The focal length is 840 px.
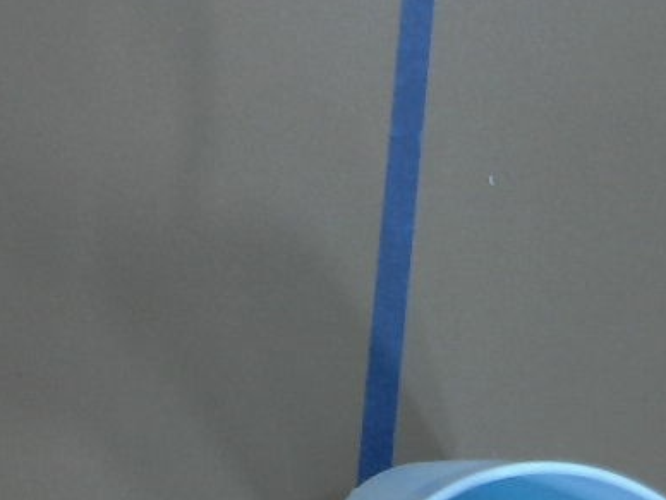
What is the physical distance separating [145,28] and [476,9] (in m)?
0.097

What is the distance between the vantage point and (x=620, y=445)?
257 mm

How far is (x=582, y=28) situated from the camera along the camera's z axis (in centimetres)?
25.3

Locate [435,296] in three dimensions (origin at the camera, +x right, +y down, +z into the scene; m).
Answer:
(0.030, 0.013, 0.246)

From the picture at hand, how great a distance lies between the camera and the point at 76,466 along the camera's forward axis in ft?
0.750

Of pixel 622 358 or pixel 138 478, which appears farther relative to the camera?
pixel 622 358

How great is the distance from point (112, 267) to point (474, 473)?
11.3cm

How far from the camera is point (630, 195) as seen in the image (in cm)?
25.7

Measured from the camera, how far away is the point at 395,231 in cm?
24.4

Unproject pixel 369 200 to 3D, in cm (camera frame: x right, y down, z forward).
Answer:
(1.1, -1.4, 24.2)

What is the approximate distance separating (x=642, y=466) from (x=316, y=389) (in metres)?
0.105

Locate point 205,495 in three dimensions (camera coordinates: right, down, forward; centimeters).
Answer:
(-3.5, 6.8, 23.5)

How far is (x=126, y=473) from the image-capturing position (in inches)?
9.09

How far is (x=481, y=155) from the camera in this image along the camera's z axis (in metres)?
0.248

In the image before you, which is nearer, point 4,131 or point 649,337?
point 4,131

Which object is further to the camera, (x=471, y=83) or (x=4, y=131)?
(x=471, y=83)

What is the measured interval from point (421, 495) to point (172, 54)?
135 millimetres

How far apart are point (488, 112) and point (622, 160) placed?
45 millimetres

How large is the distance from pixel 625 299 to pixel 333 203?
0.313 feet

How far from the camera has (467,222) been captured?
247 millimetres

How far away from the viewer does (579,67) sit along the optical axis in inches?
9.96
